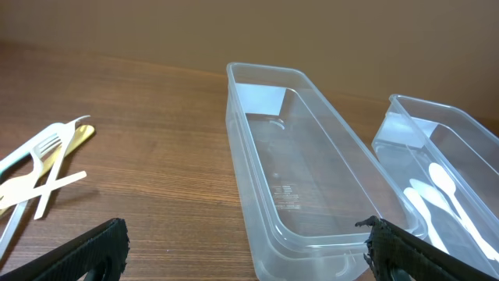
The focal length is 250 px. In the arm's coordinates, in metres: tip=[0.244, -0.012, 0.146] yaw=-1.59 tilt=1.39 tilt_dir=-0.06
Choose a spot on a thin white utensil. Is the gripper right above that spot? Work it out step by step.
Thin white utensil: pixel (66, 132)
Spot straight below the gripper: below the image
Error right in the image ≈ -0.214 m
Error up in the image ≈ 0.213 m
Image right, in the arm's axes = (cos(yaw), sin(yaw)) = (cos(-1.59), sin(-1.59)) = (-0.019, -1.000)
Image up, in the arm's axes = (-sin(yaw), cos(yaw)) = (1.000, -0.019)
Move = error right × image right + error up × image up = -0.214 × (-0.019, -1.000) + 0.213 × (1.000, -0.019) = (0.217, 0.210) m
Target = tip + move = (0.244, -0.012) + (0.217, 0.210) = (0.461, 0.198) m
Length of the move = √(0.217² + 0.210²) = 0.302 m
Lined up (within 0.02 m)? 0.302 ≥ 0.02, so no
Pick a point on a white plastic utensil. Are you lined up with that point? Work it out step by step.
White plastic utensil: pixel (440, 178)
Spot straight below the gripper: below the image
Error right in the image ≈ 0.334 m
Error up in the image ≈ 0.225 m
Image right, in the arm's axes = (cos(yaw), sin(yaw)) = (cos(-1.59), sin(-1.59)) = (-0.019, -1.000)
Image up, in the arm's axes = (-sin(yaw), cos(yaw)) = (1.000, -0.019)
Move = error right × image right + error up × image up = 0.334 × (-0.019, -1.000) + 0.225 × (1.000, -0.019) = (0.219, -0.338) m
Target = tip + move = (0.244, -0.012) + (0.219, -0.338) = (0.463, -0.350) m
Length of the move = √(0.219² + (-0.338)²) = 0.403 m
Lined up (within 0.02 m)? 0.403 ≥ 0.02, so no
